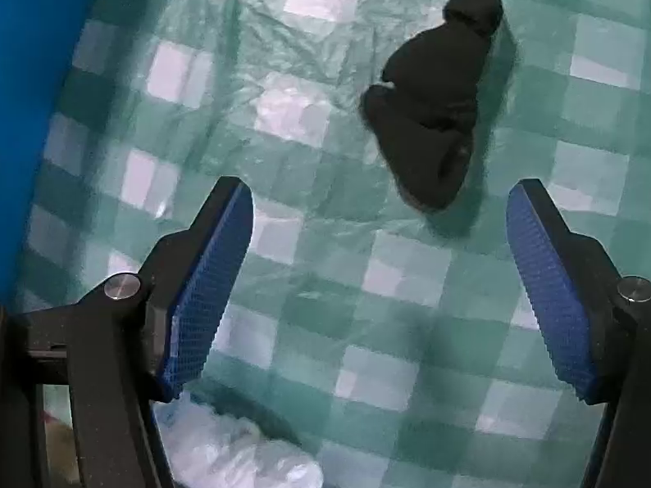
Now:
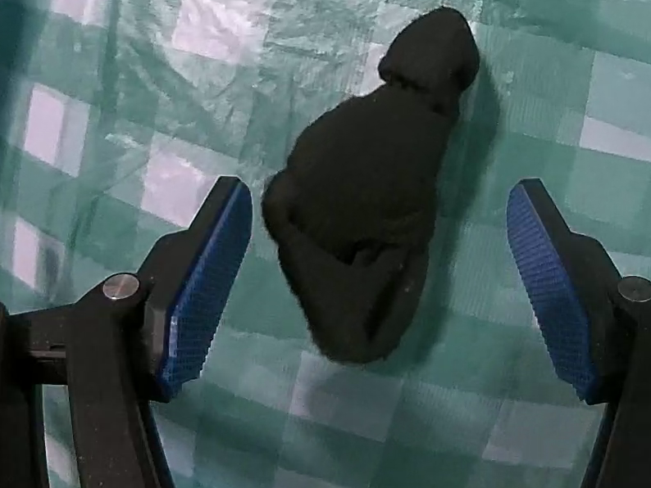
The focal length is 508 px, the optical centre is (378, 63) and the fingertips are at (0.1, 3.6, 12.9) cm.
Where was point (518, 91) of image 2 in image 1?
[528, 38]
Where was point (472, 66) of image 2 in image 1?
[499, 17]
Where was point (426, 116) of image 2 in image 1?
[474, 38]
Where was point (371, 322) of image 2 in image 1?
[436, 179]
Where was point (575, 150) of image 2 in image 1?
[568, 78]
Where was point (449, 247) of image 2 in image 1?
[484, 145]
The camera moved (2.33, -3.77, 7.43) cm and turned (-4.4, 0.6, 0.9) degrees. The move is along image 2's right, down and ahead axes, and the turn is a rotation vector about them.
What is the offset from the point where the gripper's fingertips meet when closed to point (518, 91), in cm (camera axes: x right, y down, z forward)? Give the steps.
Match in image 1: (528, 38)
Lens distortion: small
Corrected for the turn = (528, 38) rotated by (4.4, -0.6, -0.9) degrees = (523, -4)
Shift in y = -4 − 91 = -95 px
Pixels from centre = -4 − 63 = -67 px
Depth = (focal length × move down − pixels from centre × move ahead) ÷ shift = (508 × (-3.77) − (-67) × 7.43) ÷ (-95) = (-1915.16 − (-497.81)) ÷ (-95) = -1417.35 ÷ (-95) = 14.9 cm
Right of the camera = (x − centre x) × depth ÷ focal length = (518 − 378) × 14.9 ÷ 508 = 4.1 cm
Down from the camera = (y − centre y) × depth ÷ focal length = (91 − 63) × 14.9 ÷ 508 = 0.8 cm
Offset = (right, down, depth) − fingertips = (4.1, 0.8, 14.9) − (0.1, 3.6, 12.9) = (4.0, -2.8, 2.0) cm
Between the fingers? no
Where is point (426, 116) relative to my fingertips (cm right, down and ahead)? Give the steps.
Match in image 1: (474, 38)
Lens distortion: small
Corrected for the turn = (474, 38) rotated by (4.4, -0.6, -0.9) degrees = (468, -3)
Shift in y = -3 − 116 = -119 px
Pixels from centre = -3 − 63 = -66 px
Depth = (focal length × move down − pixels from centre × move ahead) ÷ shift = (508 × (-3.77) − (-66) × 7.43) ÷ (-119) = (-1915.16 − (-490.38)) ÷ (-119) = -1424.78 ÷ (-119) = 12.0 cm
Right of the camera = (x − centre x) × depth ÷ focal length = (426 − 378) × 12.0 ÷ 508 = 1.1 cm
Down from the camera = (y − centre y) × depth ÷ focal length = (116 − 63) × 12.0 ÷ 508 = 1.3 cm
Offset = (right, down, depth) − fingertips = (1.1, 1.3, 12.0) − (0.1, 3.6, 12.9) = (1.0, -2.3, -0.9) cm
Between the fingers? no
